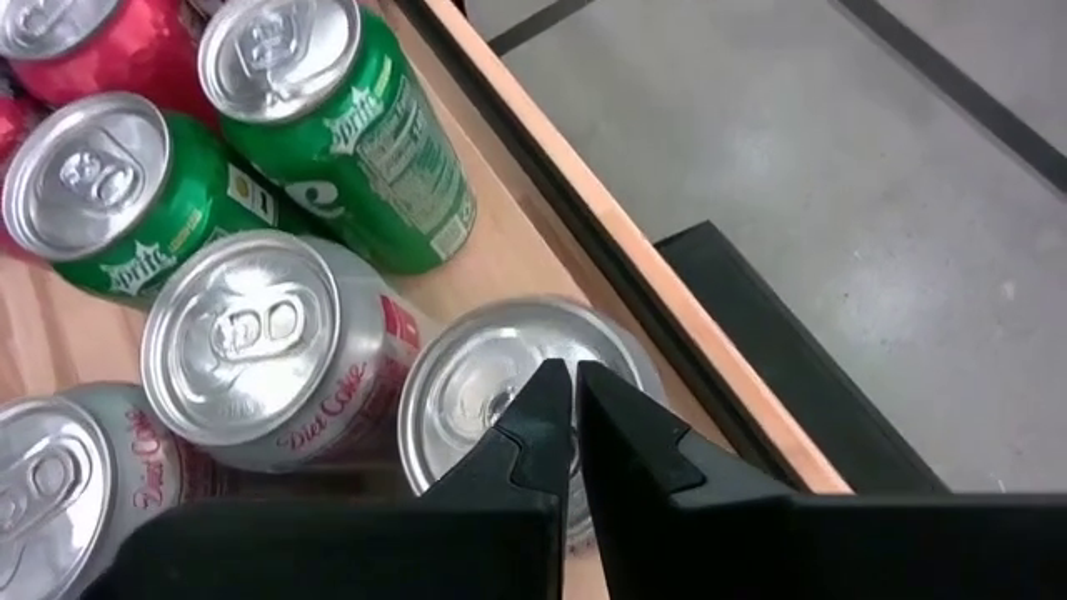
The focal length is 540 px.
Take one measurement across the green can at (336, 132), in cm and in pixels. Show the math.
Actual span ≈ 5.8 cm
Edges: (261, 171), (420, 90)
Span in the image = √((420 − 261)² + (171 − 90)²) = 178 px
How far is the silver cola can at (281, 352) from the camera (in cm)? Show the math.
Actual span ≈ 6.0 cm
Edges: (250, 469), (312, 239)
Span in the image = √((312 − 250)² + (469 − 239)²) = 238 px
Distance from the camera = focal length × actual span ÷ span in the image = 540 × 6.0 ÷ 238 = 13.6 cm
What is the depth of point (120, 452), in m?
0.13
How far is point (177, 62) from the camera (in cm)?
19.7
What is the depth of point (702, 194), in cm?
134.0
